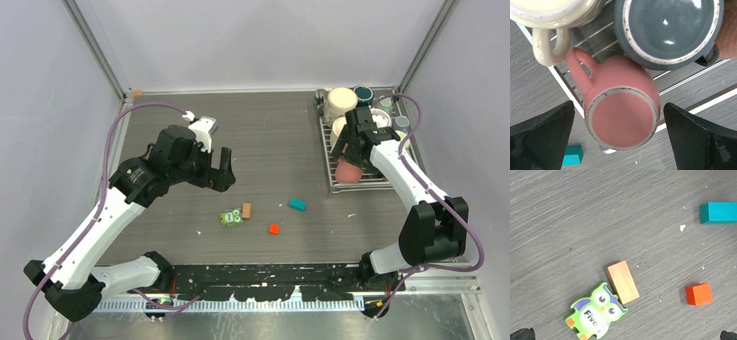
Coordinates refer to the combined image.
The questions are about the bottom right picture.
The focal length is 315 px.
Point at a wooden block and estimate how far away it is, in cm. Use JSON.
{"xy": [621, 281], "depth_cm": 38.5}
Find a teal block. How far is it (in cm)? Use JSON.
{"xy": [721, 211], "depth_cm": 41.5}
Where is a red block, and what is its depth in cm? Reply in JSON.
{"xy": [698, 294], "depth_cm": 41.1}
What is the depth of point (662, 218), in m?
0.420
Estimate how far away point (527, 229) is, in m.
0.378
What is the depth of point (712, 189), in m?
0.437
